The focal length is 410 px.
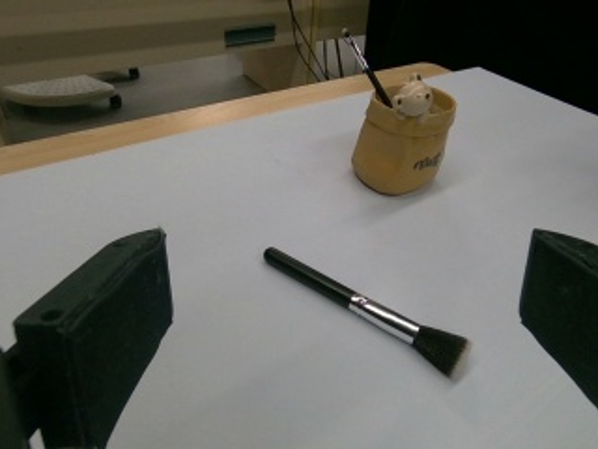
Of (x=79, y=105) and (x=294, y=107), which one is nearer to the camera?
(x=294, y=107)

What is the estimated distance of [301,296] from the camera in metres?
0.276

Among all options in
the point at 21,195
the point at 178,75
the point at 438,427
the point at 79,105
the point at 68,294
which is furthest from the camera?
the point at 178,75

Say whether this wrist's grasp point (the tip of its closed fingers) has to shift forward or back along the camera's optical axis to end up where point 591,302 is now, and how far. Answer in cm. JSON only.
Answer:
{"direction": "back", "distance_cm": 3.9}

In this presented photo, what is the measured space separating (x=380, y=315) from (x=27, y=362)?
217mm

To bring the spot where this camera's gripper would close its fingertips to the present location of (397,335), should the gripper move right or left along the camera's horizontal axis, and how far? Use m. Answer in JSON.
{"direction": "right", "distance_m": 0.050}

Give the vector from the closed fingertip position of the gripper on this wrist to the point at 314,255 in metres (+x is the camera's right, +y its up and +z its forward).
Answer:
(0.001, -0.016, 0.193)

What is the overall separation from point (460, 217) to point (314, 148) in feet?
0.541

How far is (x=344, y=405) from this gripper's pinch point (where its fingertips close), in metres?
0.140

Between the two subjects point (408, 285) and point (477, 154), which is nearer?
point (408, 285)

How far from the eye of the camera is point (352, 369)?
0.774 feet

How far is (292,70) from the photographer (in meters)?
1.786

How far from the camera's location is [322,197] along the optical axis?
0.365m

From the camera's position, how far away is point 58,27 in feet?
3.948

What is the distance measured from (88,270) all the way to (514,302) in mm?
284

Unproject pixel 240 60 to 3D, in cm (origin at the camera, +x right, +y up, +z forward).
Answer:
(-32.8, 91.6, 227.0)

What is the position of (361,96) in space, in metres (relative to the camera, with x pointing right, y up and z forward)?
(0.085, 0.173, 0.547)

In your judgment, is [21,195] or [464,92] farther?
[464,92]

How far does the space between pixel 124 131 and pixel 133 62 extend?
1.068 meters

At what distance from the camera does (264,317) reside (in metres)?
0.261

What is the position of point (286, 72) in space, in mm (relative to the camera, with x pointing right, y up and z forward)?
(-54, 688, 1831)

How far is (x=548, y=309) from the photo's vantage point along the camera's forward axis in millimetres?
86

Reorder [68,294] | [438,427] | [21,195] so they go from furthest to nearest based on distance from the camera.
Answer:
[21,195] > [438,427] > [68,294]

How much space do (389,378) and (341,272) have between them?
3.36 inches

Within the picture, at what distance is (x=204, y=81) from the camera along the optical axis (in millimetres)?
2103

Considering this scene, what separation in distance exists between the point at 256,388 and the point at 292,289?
0.075 m

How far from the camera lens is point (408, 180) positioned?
0.358 metres
